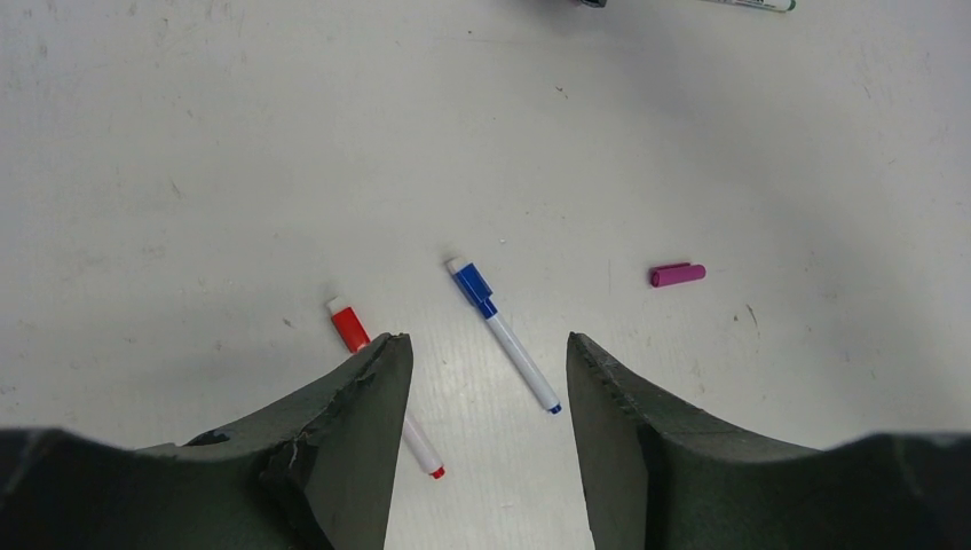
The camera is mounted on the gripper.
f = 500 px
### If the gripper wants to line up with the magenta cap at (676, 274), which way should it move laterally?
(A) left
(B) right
(B)

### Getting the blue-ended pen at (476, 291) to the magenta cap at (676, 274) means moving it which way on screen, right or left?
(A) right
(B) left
(A)

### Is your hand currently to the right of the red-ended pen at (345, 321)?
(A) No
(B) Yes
(B)

